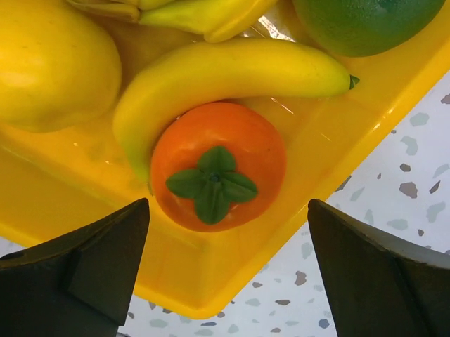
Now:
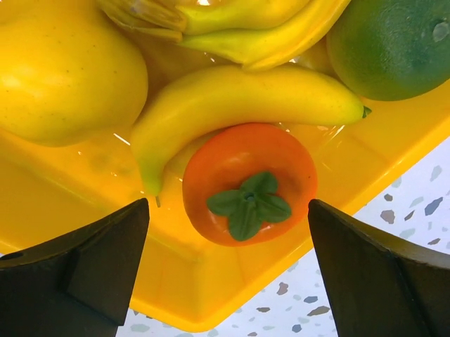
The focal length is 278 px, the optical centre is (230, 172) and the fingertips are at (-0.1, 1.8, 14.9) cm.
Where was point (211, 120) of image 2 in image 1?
[184, 96]
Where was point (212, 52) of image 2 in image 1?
[172, 26]
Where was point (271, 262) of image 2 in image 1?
[264, 242]
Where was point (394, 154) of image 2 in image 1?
[384, 104]
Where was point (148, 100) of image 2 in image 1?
[125, 83]
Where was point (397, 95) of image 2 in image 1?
[377, 45]
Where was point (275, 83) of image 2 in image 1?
[244, 53]
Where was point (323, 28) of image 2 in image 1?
out of view
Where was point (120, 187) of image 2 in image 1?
[118, 177]
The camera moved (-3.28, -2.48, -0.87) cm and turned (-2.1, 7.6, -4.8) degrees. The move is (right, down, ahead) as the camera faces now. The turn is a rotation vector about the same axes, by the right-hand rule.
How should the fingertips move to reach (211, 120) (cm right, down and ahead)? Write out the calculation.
Match in image 1: (184, 96)
Lens distortion: small
Corrected for the turn = (184, 96) rotated by (2.1, -7.6, 4.8) degrees = (152, 77)
Shift in x = 152 - 211 = -59 px
Pixels from centre = 152 - 230 = -78 px
Depth = (focal length * move right - pixels from centre * move ahead) / shift = (278 * (-3.28) - (-78) * (-0.87)) / (-59) = (-911.84 - 67.86) / (-59) = -979.7 / (-59) = 16.6 cm
Right of the camera = (x - centre x) * depth / focal length = (211 - 230) * 16.6 / 278 = -1.1 cm
Down from the camera = (y - centre y) * depth / focal length = (120 - 172) * 16.6 / 278 = -3.1 cm
From the fingertips = (right, down, depth) - fingertips = (-1.1, -3.1, 16.6) - (-0.1, 1.8, 14.9) = (-1.0, -4.9, 1.7) cm
Between the fingers? no
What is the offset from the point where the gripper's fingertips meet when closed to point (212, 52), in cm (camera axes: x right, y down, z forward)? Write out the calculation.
Match in image 1: (172, 26)
Lens distortion: small
Corrected for the turn = (172, 26) rotated by (2.1, -7.6, 4.8) degrees = (144, 1)
Shift in x = 144 - 212 = -68 px
Pixels from centre = 144 - 230 = -86 px
Depth = (focal length * move right - pixels from centre * move ahead) / shift = (278 * (-3.28) - (-86) * (-0.87)) / (-68) = (-911.84 - 74.82) / (-68) = -986.66 / (-68) = 14.5 cm
Right of the camera = (x - centre x) * depth / focal length = (212 - 230) * 14.5 / 278 = -0.9 cm
Down from the camera = (y - centre y) * depth / focal length = (52 - 172) * 14.5 / 278 = -6.3 cm
From the fingertips = (right, down, depth) - fingertips = (-0.9, -6.3, 14.5) - (-0.1, 1.8, 14.9) = (-0.8, -8.1, -0.4) cm
Between the fingers? no
